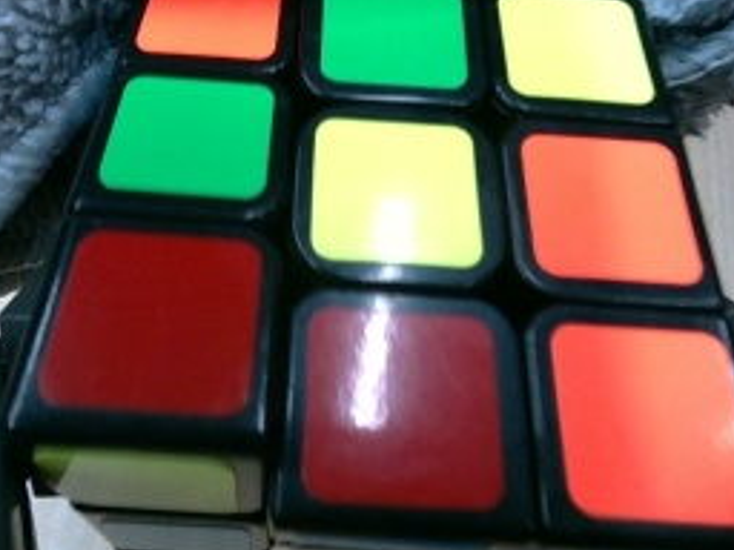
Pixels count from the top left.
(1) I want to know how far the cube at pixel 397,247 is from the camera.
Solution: 69 mm.
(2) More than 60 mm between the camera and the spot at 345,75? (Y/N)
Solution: Y.
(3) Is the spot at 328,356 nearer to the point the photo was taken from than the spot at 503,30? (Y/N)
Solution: Y.
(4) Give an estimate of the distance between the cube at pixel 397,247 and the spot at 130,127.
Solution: 34 mm.
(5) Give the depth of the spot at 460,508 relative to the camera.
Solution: 57 mm.
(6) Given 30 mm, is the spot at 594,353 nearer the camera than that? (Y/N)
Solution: N.
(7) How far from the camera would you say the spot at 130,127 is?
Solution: 71 mm.
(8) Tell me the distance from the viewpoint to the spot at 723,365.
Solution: 66 mm.
